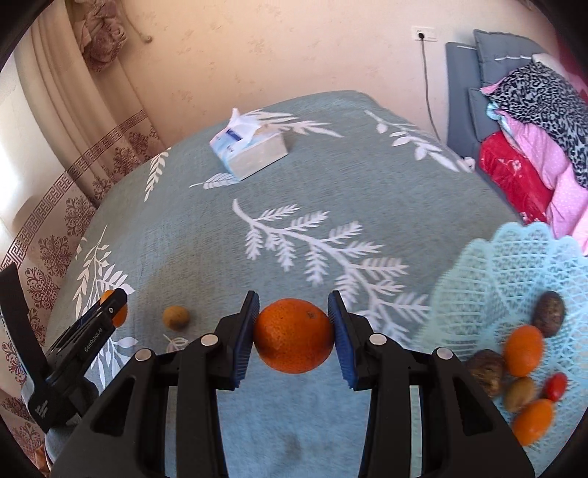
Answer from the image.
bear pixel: not found
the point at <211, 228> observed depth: 28.1 centimetres
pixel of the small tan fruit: <176, 316>
